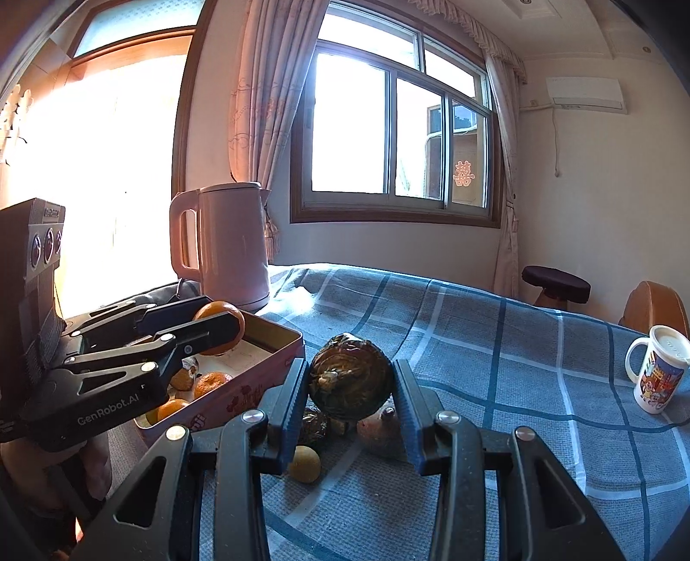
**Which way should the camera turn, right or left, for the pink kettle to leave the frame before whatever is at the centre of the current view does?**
Right

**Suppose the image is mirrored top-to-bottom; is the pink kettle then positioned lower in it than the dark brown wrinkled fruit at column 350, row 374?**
Yes

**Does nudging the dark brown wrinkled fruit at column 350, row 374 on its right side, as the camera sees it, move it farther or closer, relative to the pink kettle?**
Closer

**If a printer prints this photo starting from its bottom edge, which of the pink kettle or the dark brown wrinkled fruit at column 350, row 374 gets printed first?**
The dark brown wrinkled fruit

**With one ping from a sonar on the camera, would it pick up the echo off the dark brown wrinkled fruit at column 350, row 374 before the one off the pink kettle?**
Yes

